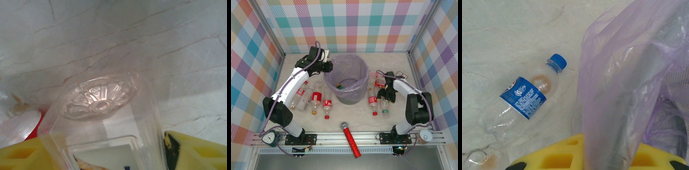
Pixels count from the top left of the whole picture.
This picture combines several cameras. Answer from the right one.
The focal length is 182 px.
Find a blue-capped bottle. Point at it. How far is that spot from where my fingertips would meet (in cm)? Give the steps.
Where the fingertips would meet: pixel (596, 142), depth ≈ 9.3 cm
Blue-capped bottle: pixel (528, 102), depth ≈ 26.1 cm
Forward = object depth - fingertip depth = 26.1 - 9.3 = 16.8 cm
Right of the fingertips ≈ -9.7 cm
Down from the fingertips ≈ 0.5 cm
Distance = √(forward² + right² + down²) = √(16.8² + (-9.7)² + 0.5²) = 19.4 cm
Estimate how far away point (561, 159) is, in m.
0.070
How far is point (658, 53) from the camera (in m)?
0.064
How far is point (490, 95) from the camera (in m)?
0.299
